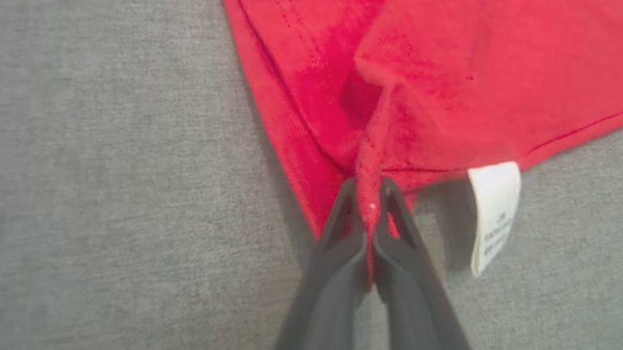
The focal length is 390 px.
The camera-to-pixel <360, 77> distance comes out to 12.4 cm.
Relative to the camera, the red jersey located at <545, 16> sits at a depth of 15.2 cm.
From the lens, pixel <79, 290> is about 10.8 cm away.
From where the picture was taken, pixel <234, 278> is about 11.4 cm away.
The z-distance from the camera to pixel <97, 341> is 10.6 cm.
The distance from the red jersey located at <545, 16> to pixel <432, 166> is 9.8 cm.
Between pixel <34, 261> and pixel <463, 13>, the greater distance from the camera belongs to pixel <463, 13>.
